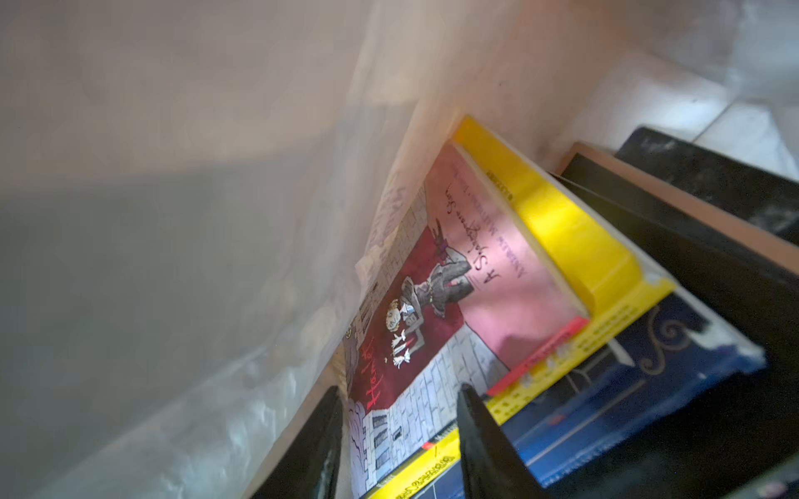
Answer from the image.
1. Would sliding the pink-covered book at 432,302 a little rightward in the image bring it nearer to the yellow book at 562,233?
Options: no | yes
yes
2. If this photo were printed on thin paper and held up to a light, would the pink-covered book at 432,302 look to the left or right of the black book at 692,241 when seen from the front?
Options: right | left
left
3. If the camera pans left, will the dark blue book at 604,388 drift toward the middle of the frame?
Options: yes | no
no
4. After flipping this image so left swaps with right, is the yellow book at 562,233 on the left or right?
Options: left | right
left
